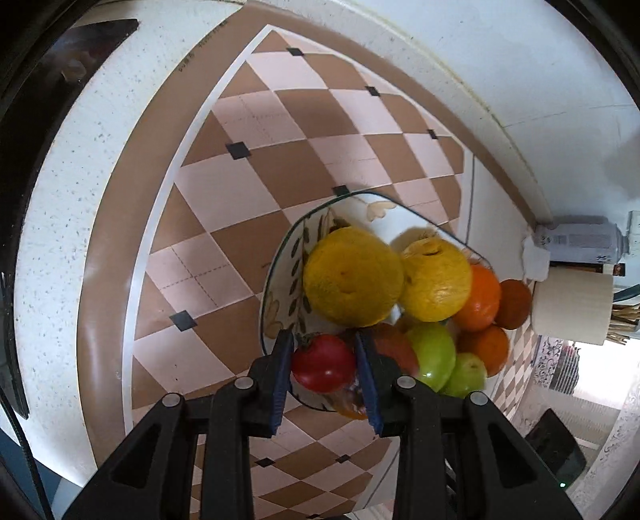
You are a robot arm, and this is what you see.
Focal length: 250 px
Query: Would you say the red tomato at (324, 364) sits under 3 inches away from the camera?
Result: no
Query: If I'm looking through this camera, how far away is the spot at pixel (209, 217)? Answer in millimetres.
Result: 143 millimetres
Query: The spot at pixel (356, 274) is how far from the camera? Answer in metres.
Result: 0.122 metres
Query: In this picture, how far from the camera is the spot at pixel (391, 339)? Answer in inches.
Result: 5.3 inches
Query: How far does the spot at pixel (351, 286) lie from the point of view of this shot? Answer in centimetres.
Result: 12.2 centimetres
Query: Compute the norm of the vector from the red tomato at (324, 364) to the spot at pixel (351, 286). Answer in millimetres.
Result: 41 millimetres
